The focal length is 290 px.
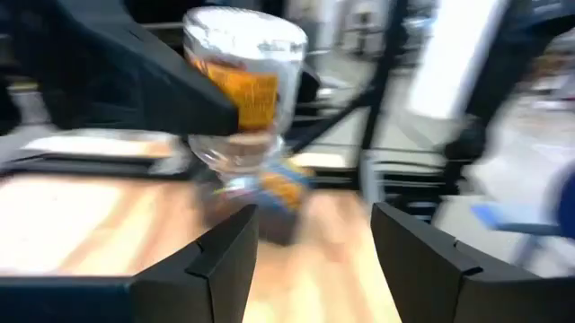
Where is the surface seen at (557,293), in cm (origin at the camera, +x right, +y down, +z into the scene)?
(3.7, 1.8, 4.0)

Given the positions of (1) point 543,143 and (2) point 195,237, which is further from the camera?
(1) point 543,143

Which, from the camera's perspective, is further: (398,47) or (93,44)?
(398,47)

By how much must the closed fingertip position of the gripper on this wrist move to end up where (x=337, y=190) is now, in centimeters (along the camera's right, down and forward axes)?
(9.9, 4.3, 56.6)

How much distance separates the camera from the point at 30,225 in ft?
1.528

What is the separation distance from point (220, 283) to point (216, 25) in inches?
2.95

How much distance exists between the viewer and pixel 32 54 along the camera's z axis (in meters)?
0.091

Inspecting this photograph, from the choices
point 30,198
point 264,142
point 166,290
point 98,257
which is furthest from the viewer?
point 30,198

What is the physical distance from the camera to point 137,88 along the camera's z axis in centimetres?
9.5

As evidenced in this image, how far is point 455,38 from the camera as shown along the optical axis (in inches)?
142.41

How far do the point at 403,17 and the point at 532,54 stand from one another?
0.789 feet

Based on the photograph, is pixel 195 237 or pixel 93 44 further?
pixel 195 237

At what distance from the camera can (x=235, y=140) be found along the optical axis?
0.334ft

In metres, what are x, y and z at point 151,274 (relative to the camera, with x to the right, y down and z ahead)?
(-0.028, 0.022, 0.058)

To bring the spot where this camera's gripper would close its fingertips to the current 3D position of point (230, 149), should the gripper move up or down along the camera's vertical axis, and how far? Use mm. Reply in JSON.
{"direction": "up", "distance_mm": 24}

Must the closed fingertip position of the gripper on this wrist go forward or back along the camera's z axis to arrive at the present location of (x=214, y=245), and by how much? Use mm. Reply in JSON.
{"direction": "back", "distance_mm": 38}

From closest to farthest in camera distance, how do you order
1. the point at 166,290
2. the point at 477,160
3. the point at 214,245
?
the point at 166,290, the point at 214,245, the point at 477,160

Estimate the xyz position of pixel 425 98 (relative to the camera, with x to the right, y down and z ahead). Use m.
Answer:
(1.886, -0.919, 4.036)

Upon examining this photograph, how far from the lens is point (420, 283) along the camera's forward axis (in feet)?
0.244

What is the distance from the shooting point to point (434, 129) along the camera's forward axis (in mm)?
3879

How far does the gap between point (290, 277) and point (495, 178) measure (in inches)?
124.83

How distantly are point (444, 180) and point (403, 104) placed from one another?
4.099m

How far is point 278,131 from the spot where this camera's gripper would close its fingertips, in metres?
0.034

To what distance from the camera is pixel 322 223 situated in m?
0.560

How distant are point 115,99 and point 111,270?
0.400 metres

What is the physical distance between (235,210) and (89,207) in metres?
0.276

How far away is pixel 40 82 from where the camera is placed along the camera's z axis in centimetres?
9.6
